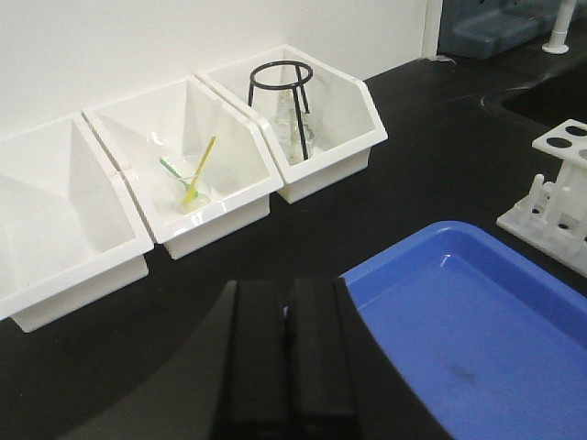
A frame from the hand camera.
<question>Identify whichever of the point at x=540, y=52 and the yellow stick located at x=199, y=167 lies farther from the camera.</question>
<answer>point at x=540, y=52</answer>
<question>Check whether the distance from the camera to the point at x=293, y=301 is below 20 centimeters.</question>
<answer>yes</answer>
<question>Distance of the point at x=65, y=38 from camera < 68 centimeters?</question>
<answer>yes</answer>
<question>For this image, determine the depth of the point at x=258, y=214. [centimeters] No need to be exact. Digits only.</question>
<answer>55</answer>
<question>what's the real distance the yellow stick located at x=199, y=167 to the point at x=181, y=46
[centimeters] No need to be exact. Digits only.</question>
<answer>20</answer>
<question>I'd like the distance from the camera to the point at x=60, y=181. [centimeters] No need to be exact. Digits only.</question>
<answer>60</answer>
